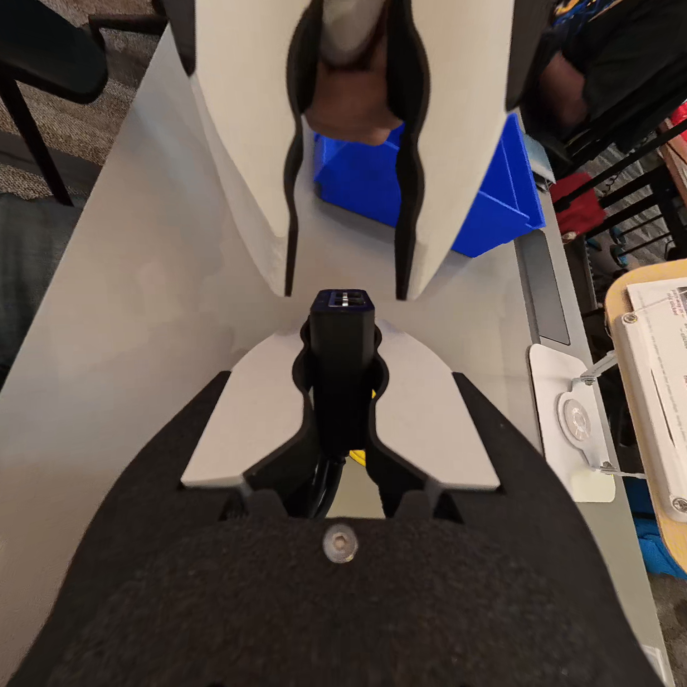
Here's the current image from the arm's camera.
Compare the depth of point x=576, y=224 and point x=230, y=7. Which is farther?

point x=576, y=224

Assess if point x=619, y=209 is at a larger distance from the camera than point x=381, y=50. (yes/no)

yes

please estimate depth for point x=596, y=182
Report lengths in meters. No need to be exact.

0.90

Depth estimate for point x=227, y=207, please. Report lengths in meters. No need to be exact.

0.29

